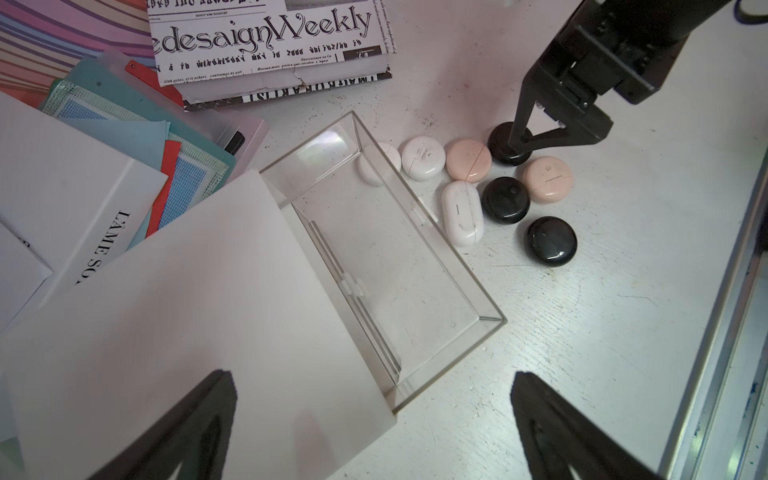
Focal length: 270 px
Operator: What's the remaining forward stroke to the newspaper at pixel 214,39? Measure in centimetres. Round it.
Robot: around 28 centimetres
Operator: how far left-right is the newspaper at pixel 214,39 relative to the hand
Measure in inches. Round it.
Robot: left 7 inches
